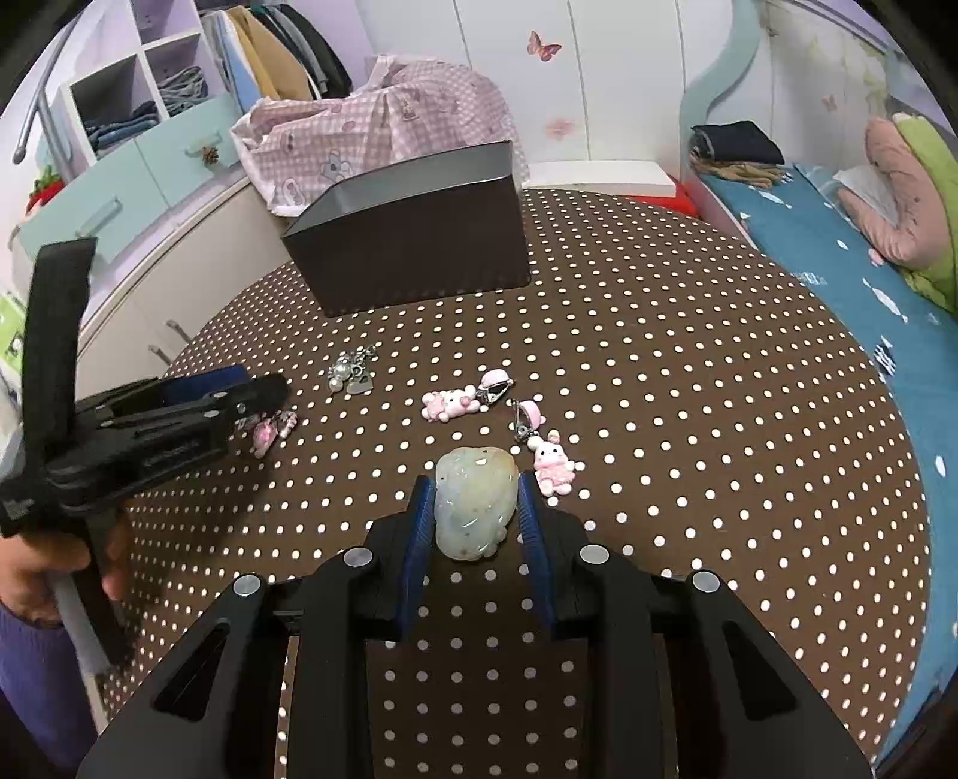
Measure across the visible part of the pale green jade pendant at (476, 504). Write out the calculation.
Real span ≈ 4.0 cm
Endpoints: (476, 447), (476, 560)
Span in pixels = 560 - 447 = 113 px
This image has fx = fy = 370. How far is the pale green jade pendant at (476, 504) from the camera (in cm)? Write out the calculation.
Depth = focal length * real span / span in pixels = 370 * 4.0 / 113 = 13.1 cm
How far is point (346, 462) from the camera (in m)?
0.160
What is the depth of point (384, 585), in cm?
7.1
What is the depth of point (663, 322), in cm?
16.8
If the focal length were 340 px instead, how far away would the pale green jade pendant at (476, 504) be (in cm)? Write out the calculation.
Depth = focal length * real span / span in pixels = 340 * 4.0 / 113 = 12.0 cm
